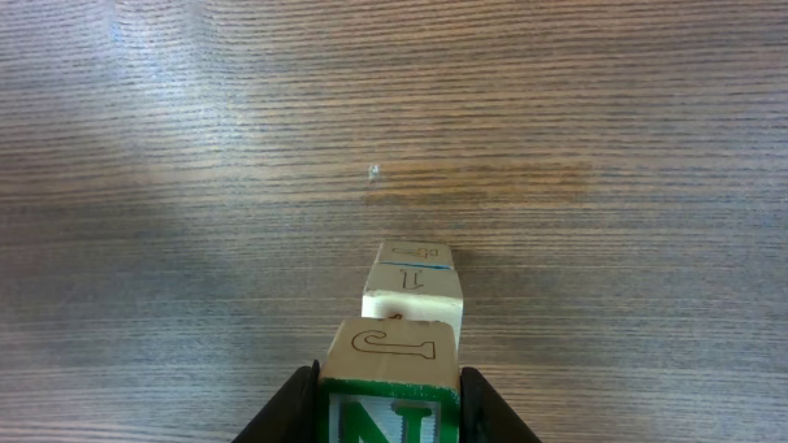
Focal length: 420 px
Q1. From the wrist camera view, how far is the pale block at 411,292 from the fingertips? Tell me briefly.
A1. 39 mm in a straight line.

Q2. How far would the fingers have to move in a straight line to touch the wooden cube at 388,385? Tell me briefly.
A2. 10 mm away.

